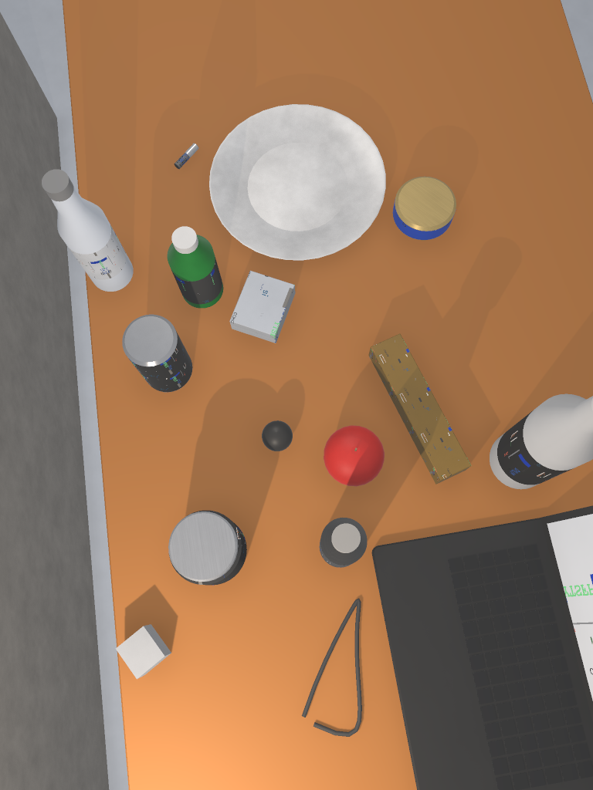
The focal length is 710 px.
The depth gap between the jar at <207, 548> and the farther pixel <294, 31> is 301 mm.
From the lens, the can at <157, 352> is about 835 mm away.
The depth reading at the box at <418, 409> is 899 mm.
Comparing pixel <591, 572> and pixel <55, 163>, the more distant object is pixel <55, 163>.
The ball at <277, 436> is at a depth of 890 mm.
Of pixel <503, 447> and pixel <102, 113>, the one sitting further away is pixel <102, 113>.
